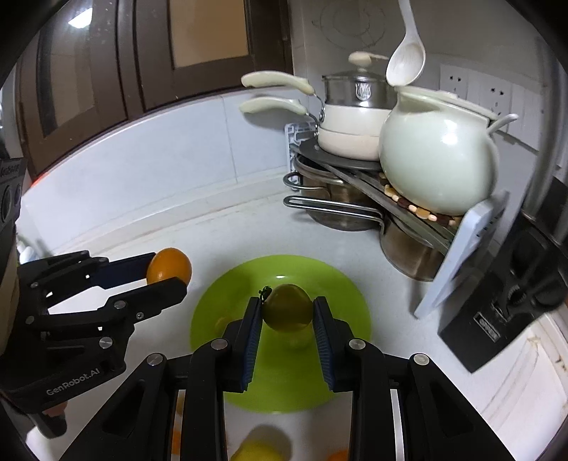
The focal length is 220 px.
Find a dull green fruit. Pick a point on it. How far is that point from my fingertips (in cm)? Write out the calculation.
Where the fingertips would meet: pixel (289, 303), depth ≈ 12.9 cm
Dull green fruit: pixel (287, 309), depth ≈ 10.9 cm
Forward = object depth − fingertip depth = 10.9 − 12.9 = -2.0 cm
Right of the fingertips ≈ -0.1 cm
Down from the fingertips ≈ -0.2 cm
Straight-line distance = √(forward² + right² + down²) = √((-2.0)² + (-0.1)² + (-0.2)²) = 2.0 cm
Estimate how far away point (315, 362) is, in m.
0.216
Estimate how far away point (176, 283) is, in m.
0.121
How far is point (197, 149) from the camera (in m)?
0.395
